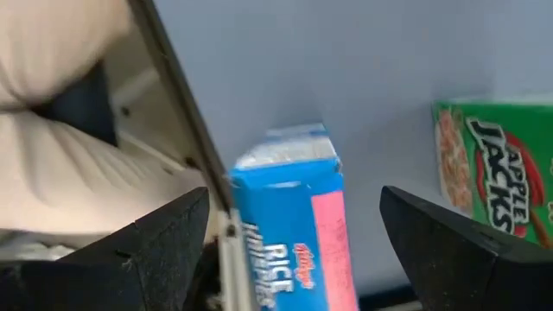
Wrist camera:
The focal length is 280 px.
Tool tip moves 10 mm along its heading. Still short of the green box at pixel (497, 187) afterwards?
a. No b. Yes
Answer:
b
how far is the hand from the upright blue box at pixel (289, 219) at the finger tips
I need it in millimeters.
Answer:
7 mm
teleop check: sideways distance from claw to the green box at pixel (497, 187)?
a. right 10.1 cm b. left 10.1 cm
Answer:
a
